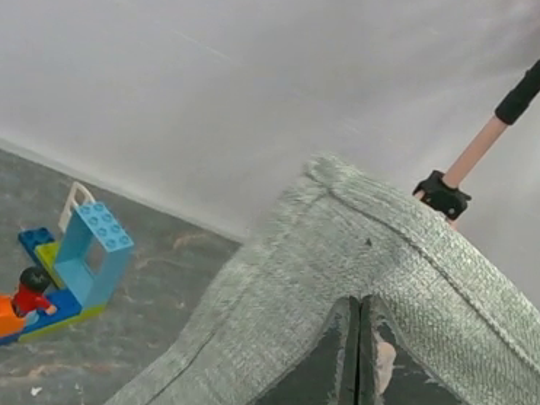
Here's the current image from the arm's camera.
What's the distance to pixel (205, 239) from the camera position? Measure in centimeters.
About 90.2 cm.
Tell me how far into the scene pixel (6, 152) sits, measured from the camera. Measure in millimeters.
It's roughly 856 mm from the lens.
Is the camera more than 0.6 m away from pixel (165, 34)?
Yes
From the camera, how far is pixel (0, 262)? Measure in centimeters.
Approximately 72.7 cm.
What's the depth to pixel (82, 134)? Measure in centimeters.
Depth: 88.2 cm.
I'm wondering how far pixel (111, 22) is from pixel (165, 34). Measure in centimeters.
About 6.2 cm.
